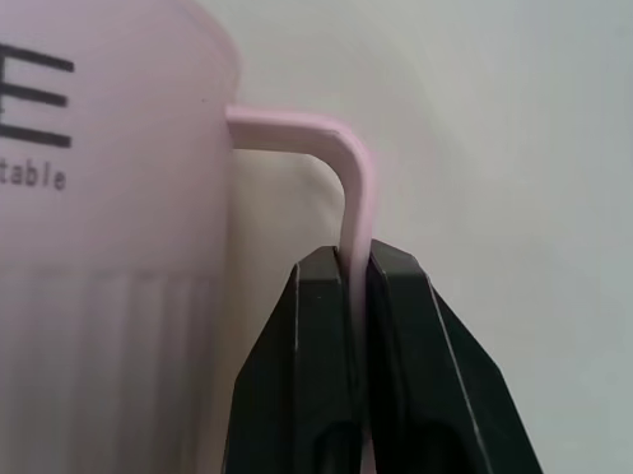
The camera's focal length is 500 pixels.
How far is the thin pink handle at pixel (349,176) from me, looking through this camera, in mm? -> Roughly 87 mm.
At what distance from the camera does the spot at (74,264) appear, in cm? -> The depth is 6.6 cm.
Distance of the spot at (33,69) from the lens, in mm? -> I'd estimate 63 mm.
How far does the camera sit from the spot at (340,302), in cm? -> The camera is 7.1 cm from the spot at (340,302).
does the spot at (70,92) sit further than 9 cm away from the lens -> no
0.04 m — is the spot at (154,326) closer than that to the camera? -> no
